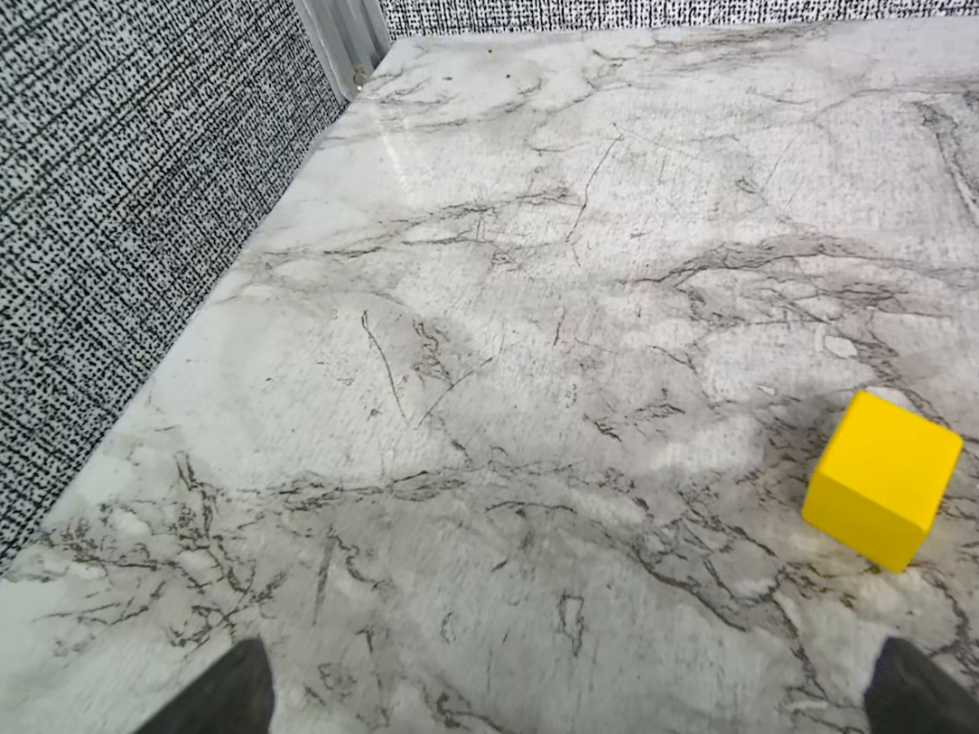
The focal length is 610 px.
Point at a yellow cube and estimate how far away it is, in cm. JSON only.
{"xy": [886, 465], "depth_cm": 16.2}
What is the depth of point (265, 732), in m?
0.09
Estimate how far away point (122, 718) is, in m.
0.18
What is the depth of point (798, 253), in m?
0.25
